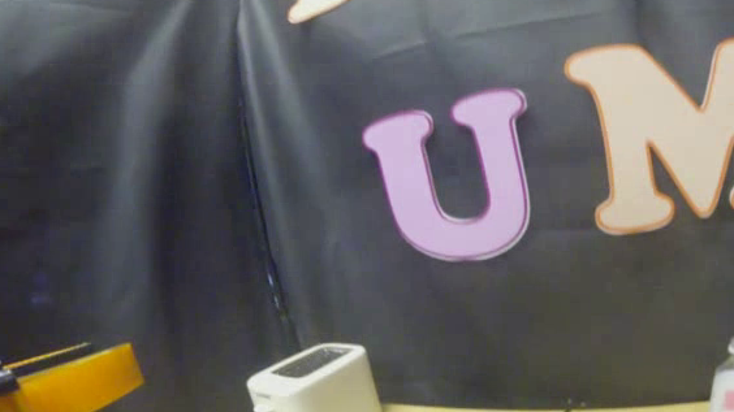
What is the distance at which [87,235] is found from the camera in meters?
0.634

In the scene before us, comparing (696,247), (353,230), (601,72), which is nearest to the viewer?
(696,247)

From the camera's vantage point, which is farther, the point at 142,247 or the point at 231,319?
the point at 231,319

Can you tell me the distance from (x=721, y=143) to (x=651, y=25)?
23.4 cm

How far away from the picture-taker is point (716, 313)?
46.0 cm

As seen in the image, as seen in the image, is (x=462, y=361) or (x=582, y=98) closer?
(x=582, y=98)

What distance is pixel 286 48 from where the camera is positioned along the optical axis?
2.802 feet

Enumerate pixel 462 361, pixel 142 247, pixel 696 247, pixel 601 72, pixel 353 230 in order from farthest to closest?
pixel 353 230, pixel 462 361, pixel 142 247, pixel 601 72, pixel 696 247

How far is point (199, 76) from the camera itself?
80.2 centimetres

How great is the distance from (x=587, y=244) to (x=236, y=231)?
664 millimetres

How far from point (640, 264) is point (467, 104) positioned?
39.9cm

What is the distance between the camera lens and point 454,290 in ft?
2.303

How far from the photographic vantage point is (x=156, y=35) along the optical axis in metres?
0.644

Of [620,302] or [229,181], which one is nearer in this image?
[620,302]

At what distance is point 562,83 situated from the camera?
0.574m

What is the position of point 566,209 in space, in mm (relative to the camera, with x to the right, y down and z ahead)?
(302, 0, 589)

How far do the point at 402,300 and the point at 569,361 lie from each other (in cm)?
33.0

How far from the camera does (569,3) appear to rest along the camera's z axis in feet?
1.803

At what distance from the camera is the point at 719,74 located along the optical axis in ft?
1.418

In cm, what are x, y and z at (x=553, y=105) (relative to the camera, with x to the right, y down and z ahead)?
(27.6, -18.5, 58.6)

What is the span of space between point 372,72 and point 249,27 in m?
0.390

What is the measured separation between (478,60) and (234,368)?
29.25 inches

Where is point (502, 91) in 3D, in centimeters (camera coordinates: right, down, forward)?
(20.6, -21.4, 62.5)
